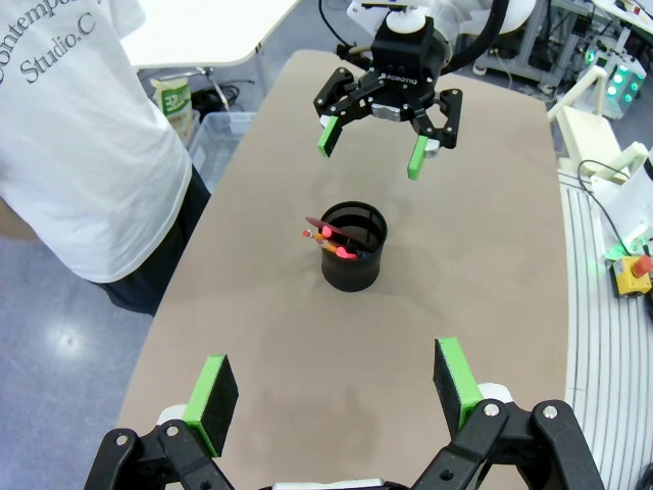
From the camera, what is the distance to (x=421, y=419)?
16.75 inches

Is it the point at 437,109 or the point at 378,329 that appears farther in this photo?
the point at 437,109

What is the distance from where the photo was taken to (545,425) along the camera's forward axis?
0.265ft

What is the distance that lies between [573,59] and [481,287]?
244.6cm

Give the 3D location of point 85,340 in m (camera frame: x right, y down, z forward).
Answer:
(-1.126, 0.394, 1.415)

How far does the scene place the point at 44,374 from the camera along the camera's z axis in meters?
1.33

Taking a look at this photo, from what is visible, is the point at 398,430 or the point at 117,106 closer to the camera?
the point at 398,430

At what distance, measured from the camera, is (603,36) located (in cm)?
158.8

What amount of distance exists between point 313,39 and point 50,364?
261.8 cm

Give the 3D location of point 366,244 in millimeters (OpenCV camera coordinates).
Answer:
(49, -14, 490)

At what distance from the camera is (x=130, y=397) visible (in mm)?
438

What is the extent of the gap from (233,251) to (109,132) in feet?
0.90

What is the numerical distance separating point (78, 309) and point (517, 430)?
6.223 ft

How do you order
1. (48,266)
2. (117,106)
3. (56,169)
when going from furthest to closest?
1. (48,266)
2. (117,106)
3. (56,169)

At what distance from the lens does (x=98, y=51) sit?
40.7 centimetres

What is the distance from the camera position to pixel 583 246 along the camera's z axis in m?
0.68

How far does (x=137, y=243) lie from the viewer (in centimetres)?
61.2

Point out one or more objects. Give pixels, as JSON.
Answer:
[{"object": "black mesh pen holder", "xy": [353, 247]}]
